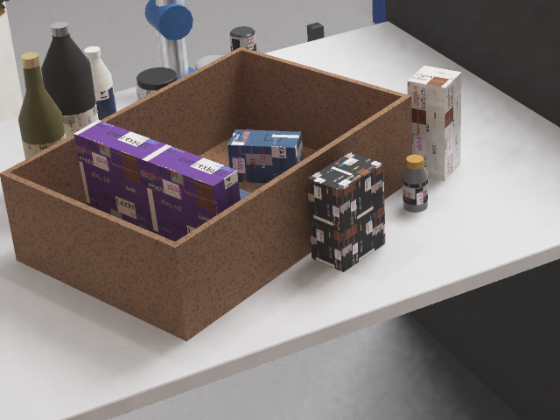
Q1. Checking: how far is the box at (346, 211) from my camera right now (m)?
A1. 2.07 m.

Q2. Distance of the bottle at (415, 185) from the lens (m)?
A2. 2.24 m.

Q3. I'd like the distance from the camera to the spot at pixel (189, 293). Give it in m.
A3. 1.95 m.

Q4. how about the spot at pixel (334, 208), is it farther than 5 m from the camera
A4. No.

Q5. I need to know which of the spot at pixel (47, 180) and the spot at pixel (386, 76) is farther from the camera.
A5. The spot at pixel (386, 76).

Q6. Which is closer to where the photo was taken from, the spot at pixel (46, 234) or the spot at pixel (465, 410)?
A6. The spot at pixel (46, 234).

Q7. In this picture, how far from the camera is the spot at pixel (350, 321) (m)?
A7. 2.01 m.

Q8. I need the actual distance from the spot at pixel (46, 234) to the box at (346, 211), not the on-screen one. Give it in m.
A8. 0.49 m.

